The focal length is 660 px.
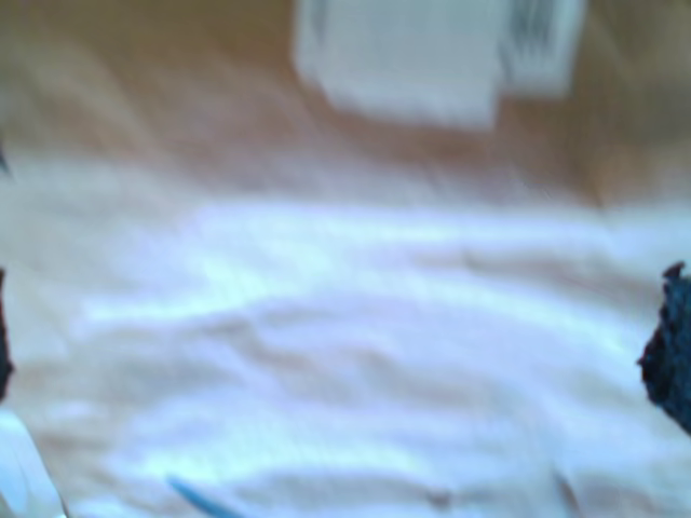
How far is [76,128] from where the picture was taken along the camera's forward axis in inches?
11.34

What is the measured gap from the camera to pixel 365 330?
13.04 inches

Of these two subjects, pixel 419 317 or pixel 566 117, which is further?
pixel 419 317

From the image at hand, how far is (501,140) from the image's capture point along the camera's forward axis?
261mm

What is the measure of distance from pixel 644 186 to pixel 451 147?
0.077 metres

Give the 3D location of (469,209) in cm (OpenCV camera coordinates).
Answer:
(5.4, -2.3, 28.1)

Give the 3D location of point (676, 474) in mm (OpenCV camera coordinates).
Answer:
(180, 114, 357)

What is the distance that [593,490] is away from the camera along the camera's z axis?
37.5 cm

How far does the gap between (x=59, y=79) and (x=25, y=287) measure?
0.410ft

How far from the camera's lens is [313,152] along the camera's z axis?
0.276 meters

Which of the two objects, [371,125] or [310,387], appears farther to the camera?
[310,387]

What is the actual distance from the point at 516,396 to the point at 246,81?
0.682 ft

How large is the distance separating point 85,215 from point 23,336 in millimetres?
102

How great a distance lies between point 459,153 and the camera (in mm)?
267

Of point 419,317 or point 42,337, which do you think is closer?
point 419,317

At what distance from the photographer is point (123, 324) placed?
353 mm

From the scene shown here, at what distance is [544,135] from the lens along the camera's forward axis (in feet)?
0.842
